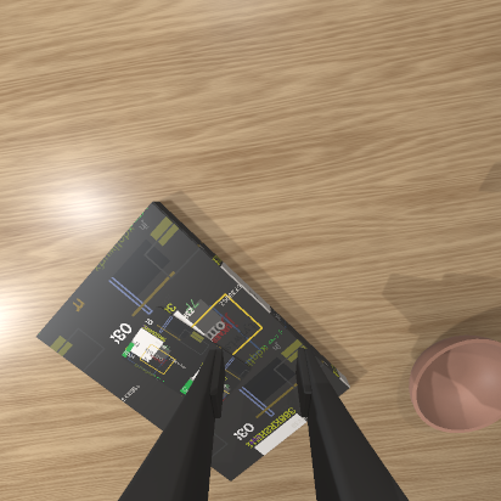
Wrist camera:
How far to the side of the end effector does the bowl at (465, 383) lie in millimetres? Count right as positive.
172

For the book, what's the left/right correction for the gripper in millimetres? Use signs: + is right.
-37

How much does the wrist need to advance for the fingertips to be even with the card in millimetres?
82

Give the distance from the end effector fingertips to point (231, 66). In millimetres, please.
181

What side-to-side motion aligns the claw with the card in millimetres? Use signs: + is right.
-61

